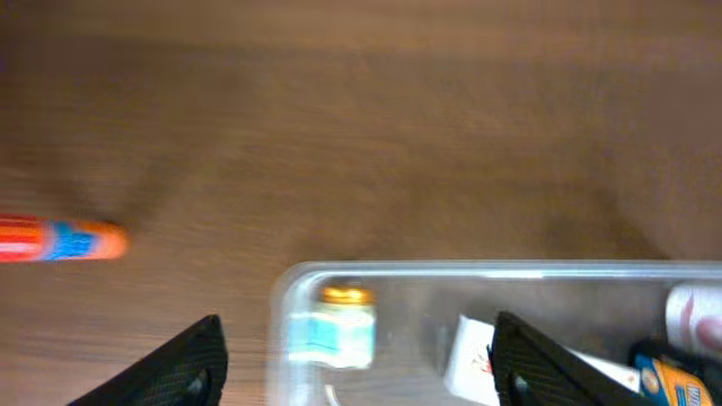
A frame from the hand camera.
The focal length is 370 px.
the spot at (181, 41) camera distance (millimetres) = 320
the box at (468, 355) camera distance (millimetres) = 248
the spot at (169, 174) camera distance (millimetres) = 302
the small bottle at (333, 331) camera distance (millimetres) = 235
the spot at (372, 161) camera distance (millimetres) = 300
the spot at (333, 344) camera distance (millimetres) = 235
